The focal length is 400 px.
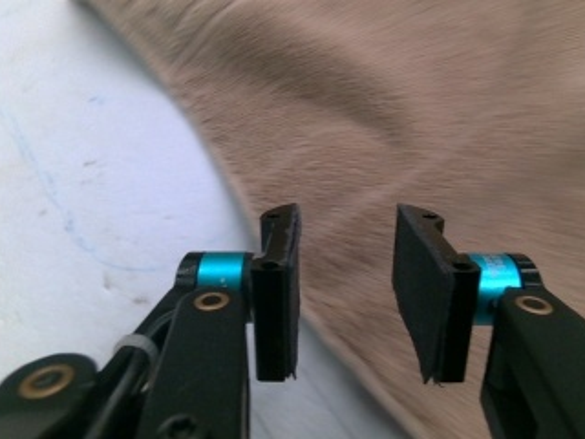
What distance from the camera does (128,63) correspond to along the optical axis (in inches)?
7.51

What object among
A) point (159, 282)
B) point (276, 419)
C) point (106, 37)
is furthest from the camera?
point (106, 37)

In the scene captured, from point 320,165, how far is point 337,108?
31 mm

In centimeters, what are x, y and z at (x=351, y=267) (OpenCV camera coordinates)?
(2.2, 1.8, 14.3)

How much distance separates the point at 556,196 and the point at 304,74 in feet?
0.39

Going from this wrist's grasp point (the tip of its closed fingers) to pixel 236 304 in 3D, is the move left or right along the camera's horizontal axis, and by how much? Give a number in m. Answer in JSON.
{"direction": "left", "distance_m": 0.024}

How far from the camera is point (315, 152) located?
16.6 centimetres

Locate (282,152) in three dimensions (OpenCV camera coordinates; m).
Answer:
(-0.004, -0.028, 0.166)

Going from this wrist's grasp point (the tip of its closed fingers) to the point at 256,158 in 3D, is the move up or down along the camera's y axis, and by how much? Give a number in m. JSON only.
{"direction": "up", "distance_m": 0.033}

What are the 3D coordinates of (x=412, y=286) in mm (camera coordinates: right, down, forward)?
(28, 15, 90)

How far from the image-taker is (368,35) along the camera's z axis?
19.6 centimetres

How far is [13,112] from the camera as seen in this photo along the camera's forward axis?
17.9 centimetres

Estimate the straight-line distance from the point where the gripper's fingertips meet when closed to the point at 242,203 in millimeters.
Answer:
56

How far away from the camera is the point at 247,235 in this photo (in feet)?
0.49

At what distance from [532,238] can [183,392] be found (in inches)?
5.58

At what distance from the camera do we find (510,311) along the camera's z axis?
0.221ft

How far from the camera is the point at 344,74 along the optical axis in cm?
18.5

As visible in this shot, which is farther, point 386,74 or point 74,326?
point 386,74

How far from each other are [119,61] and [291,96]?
85 millimetres

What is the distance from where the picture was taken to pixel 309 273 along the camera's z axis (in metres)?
0.14

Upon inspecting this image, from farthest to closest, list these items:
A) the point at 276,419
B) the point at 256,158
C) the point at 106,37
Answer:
the point at 106,37 > the point at 256,158 > the point at 276,419

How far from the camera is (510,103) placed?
17.6 cm

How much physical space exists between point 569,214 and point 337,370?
0.11m

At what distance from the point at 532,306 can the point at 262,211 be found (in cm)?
10.2

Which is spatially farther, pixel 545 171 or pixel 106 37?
pixel 106 37

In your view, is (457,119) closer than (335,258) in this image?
No

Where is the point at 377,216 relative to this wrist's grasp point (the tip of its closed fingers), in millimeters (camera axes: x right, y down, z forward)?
(18, -9, 39)
